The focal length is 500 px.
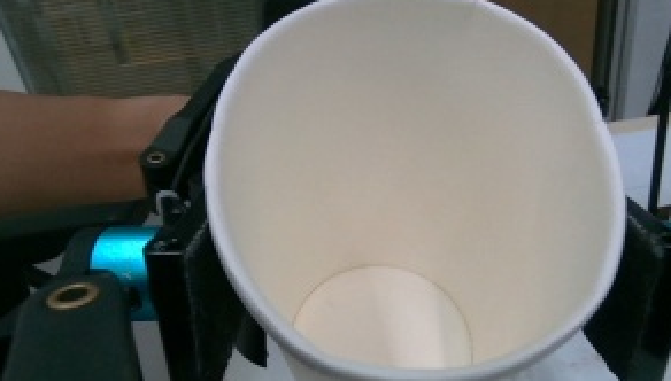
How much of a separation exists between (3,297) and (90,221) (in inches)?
4.44

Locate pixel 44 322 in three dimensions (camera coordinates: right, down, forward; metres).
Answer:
(-0.037, 0.017, 0.065)

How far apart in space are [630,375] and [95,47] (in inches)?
85.35

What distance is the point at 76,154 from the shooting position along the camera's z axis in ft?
1.065

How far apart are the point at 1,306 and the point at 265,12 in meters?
0.398

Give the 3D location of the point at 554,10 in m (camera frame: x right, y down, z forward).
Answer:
(0.805, -0.659, 1.824)

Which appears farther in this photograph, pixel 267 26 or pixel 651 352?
pixel 267 26

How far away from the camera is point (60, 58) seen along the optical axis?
1954mm

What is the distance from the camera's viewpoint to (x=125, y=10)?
190.0cm

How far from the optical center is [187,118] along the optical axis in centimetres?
16.4

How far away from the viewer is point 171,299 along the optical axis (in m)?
0.075

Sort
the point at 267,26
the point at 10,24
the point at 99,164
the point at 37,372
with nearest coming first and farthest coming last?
the point at 37,372 < the point at 267,26 < the point at 99,164 < the point at 10,24

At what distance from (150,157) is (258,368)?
179 mm

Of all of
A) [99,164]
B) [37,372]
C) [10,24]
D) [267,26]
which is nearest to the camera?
[37,372]

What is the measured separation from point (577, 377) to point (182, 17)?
1.951 metres

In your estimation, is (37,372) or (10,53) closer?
(37,372)

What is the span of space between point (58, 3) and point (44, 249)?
5.904 feet

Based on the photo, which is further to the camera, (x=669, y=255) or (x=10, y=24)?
(x=10, y=24)

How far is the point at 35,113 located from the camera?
32.6 cm

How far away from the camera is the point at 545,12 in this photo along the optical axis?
182.4 centimetres

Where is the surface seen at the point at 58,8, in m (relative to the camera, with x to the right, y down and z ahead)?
(-0.991, -0.653, 1.880)

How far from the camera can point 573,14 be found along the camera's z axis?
1835 millimetres

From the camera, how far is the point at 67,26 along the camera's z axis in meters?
1.910
